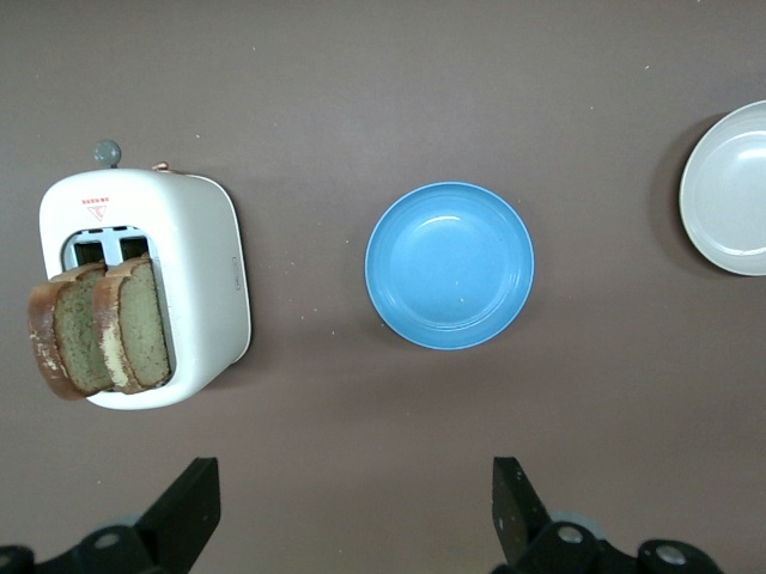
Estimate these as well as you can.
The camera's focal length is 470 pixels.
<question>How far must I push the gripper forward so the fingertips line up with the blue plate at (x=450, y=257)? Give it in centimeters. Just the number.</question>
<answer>40.4</answer>
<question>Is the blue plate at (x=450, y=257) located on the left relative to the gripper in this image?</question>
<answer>no</answer>
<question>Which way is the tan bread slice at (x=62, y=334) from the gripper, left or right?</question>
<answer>left</answer>
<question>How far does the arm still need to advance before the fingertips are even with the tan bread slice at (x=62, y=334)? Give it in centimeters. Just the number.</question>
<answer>19.3</answer>
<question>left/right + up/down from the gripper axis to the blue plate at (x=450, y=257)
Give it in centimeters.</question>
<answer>right by 8.6 / up by 6.9</answer>
